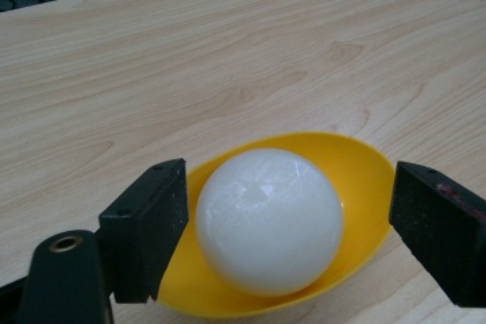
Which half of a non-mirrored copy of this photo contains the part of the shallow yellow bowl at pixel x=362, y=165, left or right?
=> Right
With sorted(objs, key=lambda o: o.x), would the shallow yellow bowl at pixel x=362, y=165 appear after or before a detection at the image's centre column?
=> After
